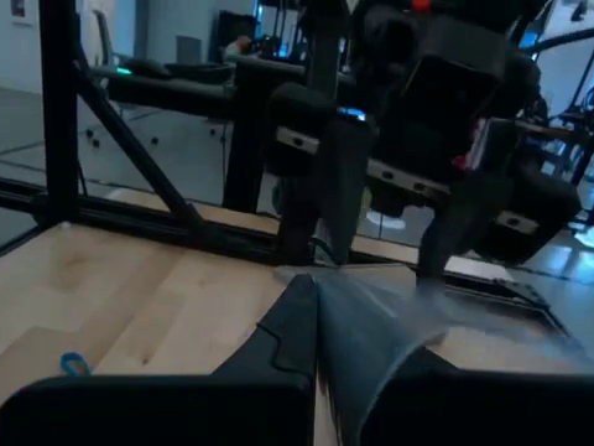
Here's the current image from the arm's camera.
In terms of distance from the camera, does pixel (350, 169) exceed pixel (3, 269)? (yes/no)
Answer:
No.
Depth estimate for pixel (25, 195), please. (in metres) Tell me briefly.
Answer:
Around 0.621 m.
What is the distance between the camera and pixel (128, 207), in metres? Tell me briefly.
Answer:
0.646 m from the camera.
What distance separates pixel (519, 77) from the camera, in metres? Answer in a sentence.
Answer:
The depth is 0.226 m.
Does the gap between the lens and pixel (582, 161) exceed 2 m? (yes/no)
Answer:
Yes.
